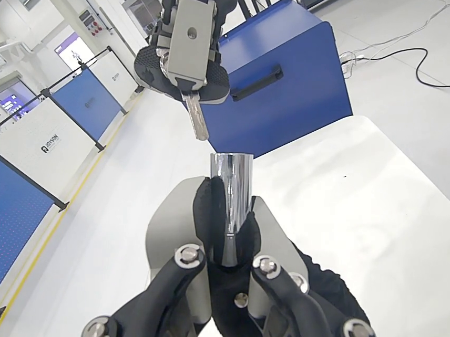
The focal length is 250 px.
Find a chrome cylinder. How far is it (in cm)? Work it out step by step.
Location: (232, 168)
Edges: (232, 153), (232, 265)
Apparent span = 265 - 153 = 112 px
True span ~ 4.8 cm
Distance = focal length * true span / apparent span = 250 * 4.8 / 112 = 10.7 cm
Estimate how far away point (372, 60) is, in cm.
194.8
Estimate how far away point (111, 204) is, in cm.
256.4
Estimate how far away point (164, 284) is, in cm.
7.6
